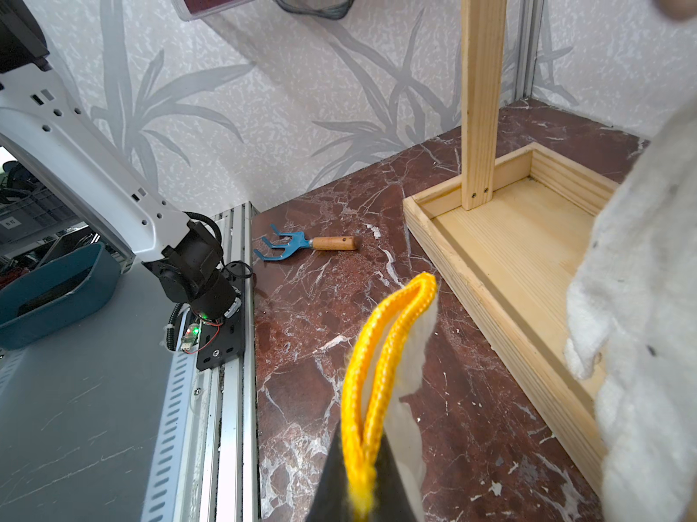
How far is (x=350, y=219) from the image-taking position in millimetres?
567

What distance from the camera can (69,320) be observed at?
1.909 ft

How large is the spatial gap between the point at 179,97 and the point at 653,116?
85.8 centimetres

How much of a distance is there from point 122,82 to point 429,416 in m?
0.721

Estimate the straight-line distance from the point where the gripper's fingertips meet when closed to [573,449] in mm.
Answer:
252

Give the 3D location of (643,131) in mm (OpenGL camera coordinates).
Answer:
(514, 211, -496)

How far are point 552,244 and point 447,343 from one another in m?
0.199

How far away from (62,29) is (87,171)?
391 millimetres

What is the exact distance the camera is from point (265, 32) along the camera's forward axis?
1.827 ft

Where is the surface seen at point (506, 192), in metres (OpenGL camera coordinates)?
(0.265, 0.107, -0.483)

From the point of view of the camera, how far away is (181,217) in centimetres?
39.3

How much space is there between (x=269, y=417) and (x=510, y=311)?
313mm

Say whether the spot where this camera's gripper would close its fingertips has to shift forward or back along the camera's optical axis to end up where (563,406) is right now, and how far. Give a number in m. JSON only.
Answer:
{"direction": "forward", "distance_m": 0.138}

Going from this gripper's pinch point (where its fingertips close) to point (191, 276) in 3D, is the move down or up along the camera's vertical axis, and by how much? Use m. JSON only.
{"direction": "up", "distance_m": 0.033}

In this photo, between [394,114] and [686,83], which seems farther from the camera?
[394,114]

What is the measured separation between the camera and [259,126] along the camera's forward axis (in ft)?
2.121

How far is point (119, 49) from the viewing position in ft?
1.726

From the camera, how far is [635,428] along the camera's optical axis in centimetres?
12.2

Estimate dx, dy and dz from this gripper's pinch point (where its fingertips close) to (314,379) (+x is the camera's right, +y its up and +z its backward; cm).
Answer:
(-4.6, -8.8, -27.8)

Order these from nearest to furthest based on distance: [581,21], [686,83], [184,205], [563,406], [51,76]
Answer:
[563,406] < [51,76] < [686,83] < [581,21] < [184,205]

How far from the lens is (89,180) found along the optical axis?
1.003 ft

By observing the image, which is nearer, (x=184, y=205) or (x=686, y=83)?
(x=686, y=83)

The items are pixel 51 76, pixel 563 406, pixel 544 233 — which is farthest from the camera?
pixel 544 233

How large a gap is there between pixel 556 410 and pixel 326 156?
0.631m

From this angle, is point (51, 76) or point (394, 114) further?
point (394, 114)

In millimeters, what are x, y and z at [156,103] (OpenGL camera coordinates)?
(-370, 284, -582)

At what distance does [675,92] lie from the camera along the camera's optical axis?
44.9cm
